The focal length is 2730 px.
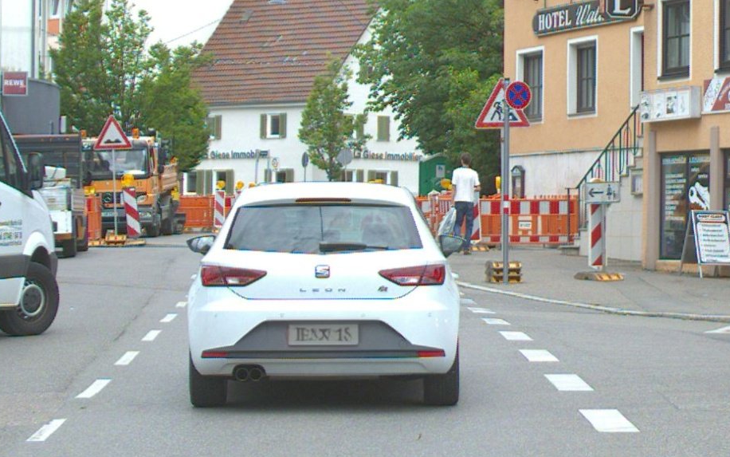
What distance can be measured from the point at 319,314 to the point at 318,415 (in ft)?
2.82

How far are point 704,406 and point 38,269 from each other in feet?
28.9

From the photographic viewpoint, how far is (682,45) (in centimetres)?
4477

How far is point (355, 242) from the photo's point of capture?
16.6 m

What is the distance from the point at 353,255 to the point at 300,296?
41cm

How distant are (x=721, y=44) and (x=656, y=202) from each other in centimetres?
626

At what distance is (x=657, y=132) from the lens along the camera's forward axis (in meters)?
52.8

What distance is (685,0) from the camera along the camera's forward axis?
44.6m

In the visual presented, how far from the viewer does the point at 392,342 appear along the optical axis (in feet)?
53.4

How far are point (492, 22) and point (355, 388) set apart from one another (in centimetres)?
5545

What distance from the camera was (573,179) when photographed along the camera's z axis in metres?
56.9

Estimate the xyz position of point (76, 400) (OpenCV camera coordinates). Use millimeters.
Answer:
(-1939, 1152, 18431)

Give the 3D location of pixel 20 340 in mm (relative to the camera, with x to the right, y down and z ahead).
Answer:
(-3110, 1008, 24768)

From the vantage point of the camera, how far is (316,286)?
16530 millimetres

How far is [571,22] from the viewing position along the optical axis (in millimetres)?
56789

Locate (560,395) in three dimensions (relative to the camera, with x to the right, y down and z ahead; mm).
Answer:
(1329, 1129, 18565)

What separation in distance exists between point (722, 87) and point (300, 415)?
27166 millimetres

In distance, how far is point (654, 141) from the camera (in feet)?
173
